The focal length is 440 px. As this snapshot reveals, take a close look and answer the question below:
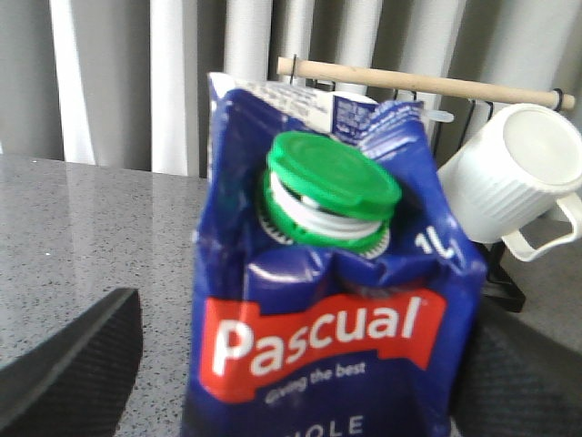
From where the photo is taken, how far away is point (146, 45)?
525 millimetres

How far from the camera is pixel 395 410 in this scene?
105 mm

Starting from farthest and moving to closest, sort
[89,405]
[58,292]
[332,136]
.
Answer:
[58,292] > [332,136] > [89,405]

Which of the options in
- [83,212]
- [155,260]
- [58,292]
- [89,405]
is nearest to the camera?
[89,405]

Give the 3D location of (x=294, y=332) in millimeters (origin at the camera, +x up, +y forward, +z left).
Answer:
(-27, 89, -1)

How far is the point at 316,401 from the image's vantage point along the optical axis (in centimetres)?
9.8

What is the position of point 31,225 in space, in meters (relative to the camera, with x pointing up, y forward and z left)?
(-0.025, 0.413, 0.239)

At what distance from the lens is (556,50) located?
48.1 centimetres

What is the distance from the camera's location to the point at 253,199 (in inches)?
3.86

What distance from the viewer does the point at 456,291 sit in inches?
3.57

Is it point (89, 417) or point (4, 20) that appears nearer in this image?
point (89, 417)

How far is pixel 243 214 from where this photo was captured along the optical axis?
9.4 centimetres

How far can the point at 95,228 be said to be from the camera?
42.0 centimetres

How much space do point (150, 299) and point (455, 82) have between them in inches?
11.62

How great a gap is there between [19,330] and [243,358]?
0.912 ft

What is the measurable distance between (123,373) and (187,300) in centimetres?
26.0

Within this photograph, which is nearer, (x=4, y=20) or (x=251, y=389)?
(x=251, y=389)

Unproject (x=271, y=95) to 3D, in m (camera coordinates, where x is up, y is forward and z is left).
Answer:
(0.029, 0.126, 0.006)

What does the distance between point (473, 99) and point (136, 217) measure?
1.086 ft

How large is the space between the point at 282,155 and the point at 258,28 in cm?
41.7

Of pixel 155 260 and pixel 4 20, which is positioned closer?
pixel 155 260

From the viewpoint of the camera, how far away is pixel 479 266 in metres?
0.086

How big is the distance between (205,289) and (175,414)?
0.208 meters
